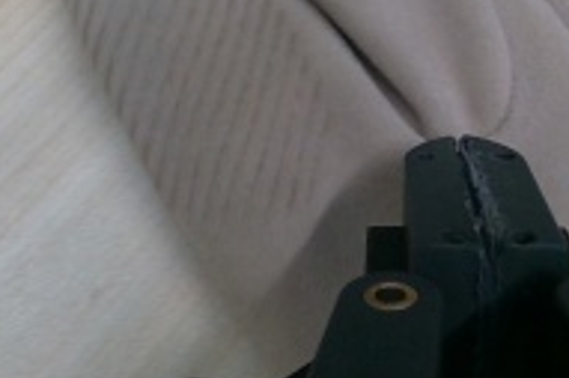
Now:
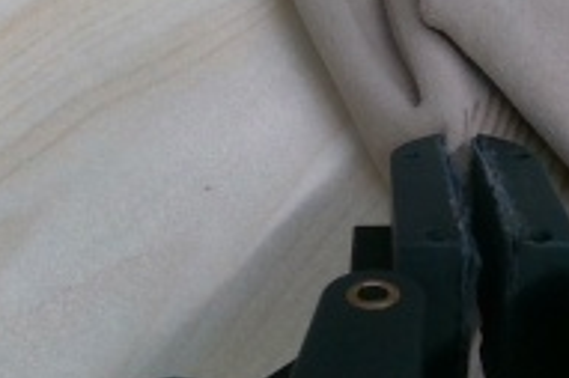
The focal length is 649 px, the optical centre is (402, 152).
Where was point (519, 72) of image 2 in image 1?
out of view
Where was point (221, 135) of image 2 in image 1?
out of view
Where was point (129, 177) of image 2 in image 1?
out of view
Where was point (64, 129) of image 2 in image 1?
out of view
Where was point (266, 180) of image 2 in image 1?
out of view
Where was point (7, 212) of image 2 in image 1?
out of view
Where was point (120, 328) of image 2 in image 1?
out of view
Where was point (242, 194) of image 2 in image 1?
out of view
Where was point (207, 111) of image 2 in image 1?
out of view
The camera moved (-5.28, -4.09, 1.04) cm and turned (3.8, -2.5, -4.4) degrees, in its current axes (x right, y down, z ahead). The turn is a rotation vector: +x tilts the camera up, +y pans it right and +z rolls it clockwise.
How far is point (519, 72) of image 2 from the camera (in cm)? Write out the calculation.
Same point in image 1: out of view, so can't triangulate
Estimated depth ≈ 10.6 cm
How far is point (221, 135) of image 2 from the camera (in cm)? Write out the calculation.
Same point in image 1: out of view, so can't triangulate
Estimated depth ≈ 11.9 cm
